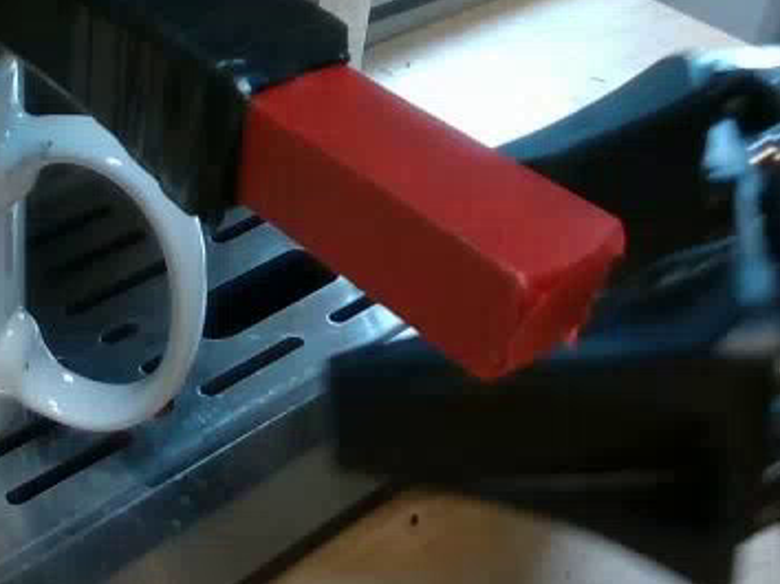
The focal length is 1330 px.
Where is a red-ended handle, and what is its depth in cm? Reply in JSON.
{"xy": [485, 256], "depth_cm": 15.0}
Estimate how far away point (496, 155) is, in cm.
16.4
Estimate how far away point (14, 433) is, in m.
0.319
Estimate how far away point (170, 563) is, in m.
0.313
